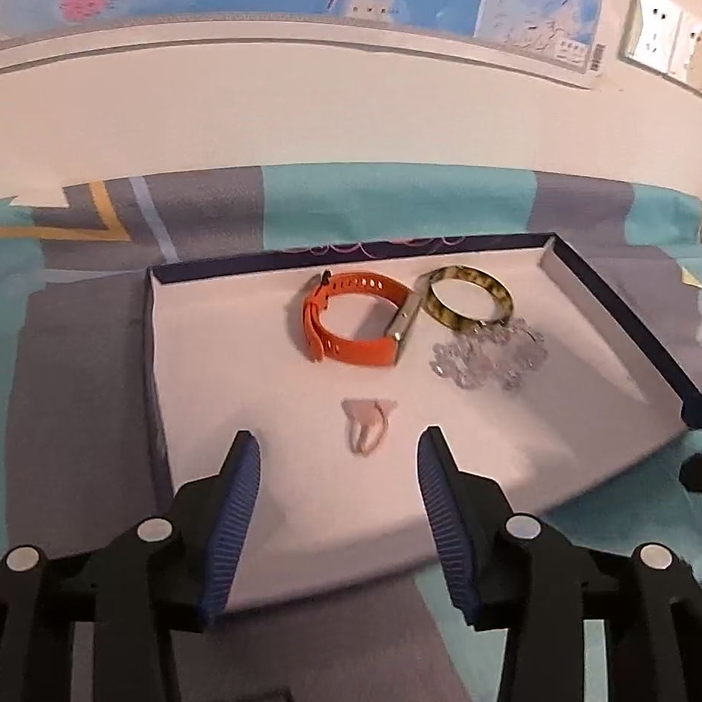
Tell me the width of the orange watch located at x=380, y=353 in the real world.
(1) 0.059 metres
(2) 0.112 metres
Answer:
1
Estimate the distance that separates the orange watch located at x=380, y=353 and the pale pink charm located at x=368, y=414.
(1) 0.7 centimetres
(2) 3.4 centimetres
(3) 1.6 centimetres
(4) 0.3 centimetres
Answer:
2
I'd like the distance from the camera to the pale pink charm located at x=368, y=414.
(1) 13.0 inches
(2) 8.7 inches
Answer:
2
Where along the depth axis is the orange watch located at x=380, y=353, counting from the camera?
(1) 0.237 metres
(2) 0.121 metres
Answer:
1
